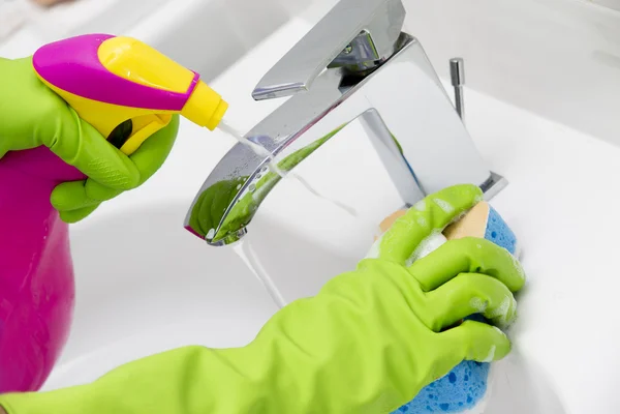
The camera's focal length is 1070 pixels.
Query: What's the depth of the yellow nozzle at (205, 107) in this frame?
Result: 61.1 cm
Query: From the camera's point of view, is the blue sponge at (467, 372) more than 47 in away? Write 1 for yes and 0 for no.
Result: 0
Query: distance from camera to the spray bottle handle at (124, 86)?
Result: 59.3 cm
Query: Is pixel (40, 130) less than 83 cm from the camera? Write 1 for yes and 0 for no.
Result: 1
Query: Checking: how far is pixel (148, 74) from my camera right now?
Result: 59.4 cm
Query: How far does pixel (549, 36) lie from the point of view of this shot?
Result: 73.5 cm
